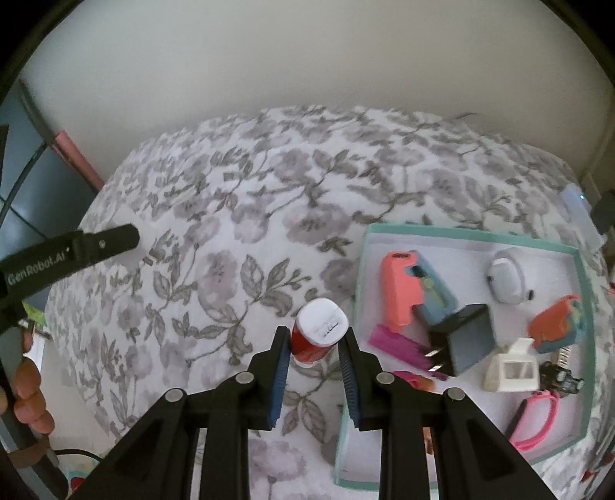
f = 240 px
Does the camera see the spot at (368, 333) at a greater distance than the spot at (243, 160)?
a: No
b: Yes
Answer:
a
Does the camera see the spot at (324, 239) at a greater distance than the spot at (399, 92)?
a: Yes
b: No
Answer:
b
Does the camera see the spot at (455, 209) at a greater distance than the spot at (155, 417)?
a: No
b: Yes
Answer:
b
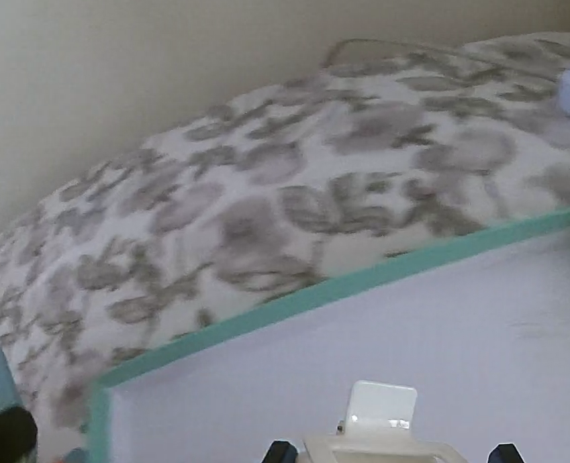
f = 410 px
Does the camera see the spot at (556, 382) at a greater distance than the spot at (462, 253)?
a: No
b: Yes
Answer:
a
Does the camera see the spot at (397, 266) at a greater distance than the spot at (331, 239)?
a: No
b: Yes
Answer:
a
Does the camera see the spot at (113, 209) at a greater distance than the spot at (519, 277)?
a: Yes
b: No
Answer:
a
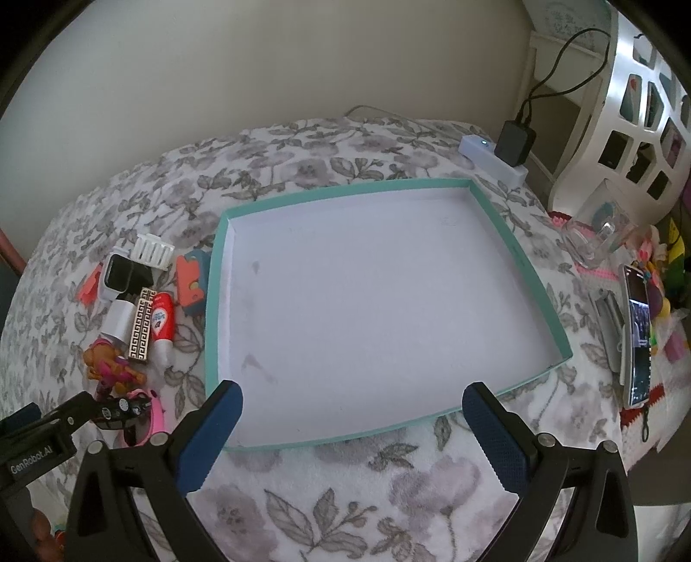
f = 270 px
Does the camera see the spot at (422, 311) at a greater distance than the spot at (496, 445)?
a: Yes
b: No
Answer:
a
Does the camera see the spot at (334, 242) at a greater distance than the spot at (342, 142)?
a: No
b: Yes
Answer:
a
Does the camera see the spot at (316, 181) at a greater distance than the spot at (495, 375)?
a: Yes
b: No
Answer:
a
